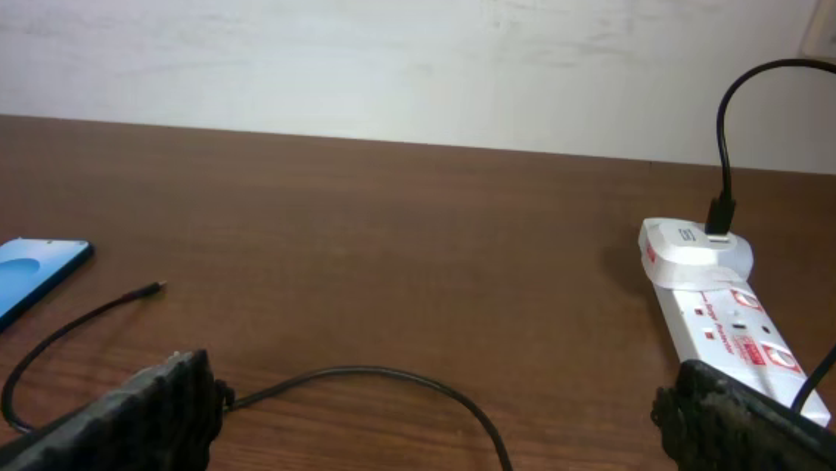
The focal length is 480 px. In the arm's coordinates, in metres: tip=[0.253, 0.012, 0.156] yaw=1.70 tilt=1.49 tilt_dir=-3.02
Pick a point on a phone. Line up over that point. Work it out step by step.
Phone: pixel (27, 266)
Going straight down, the gripper lands: below the picture
Gap right in the picture: about -0.331 m
Gap up in the picture: about 0.238 m
Picture right, in the arm's axes = (cos(yaw), sin(yaw)) = (cos(1.70), sin(1.70)) = (-0.129, 0.992)
Picture up, in the arm's axes = (-sin(yaw), cos(yaw)) = (-0.992, -0.129)
Move = gap right * picture right + gap up * picture up = -0.331 * (-0.129, 0.992) + 0.238 * (-0.992, -0.129) = (-0.193, -0.359) m
New position = tip + move = (0.253, 0.012) + (-0.193, -0.359) = (0.060, -0.347) m
Length of the move = sqrt((-0.193)^2 + (-0.359)^2) = 0.408 m
Lined up already (within 0.02 m)? 0.408 >= 0.02, so no
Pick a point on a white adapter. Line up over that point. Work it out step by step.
White adapter: pixel (698, 265)
Going straight down, the gripper lands: below the picture
Gap right in the picture: about 0.180 m
Gap up in the picture: about 0.208 m
Picture right, in the arm's axes = (cos(yaw), sin(yaw)) = (cos(1.70), sin(1.70)) = (-0.129, 0.992)
Picture up, in the arm's axes = (-sin(yaw), cos(yaw)) = (-0.992, -0.129)
Move = gap right * picture right + gap up * picture up = 0.180 * (-0.129, 0.992) + 0.208 * (-0.992, -0.129) = (-0.230, 0.152) m
New position = tip + move = (0.253, 0.012) + (-0.230, 0.152) = (0.023, 0.164) m
Length of the move = sqrt((-0.230)^2 + 0.152^2) = 0.276 m
Lined up already (within 0.02 m)? 0.276 >= 0.02, so no
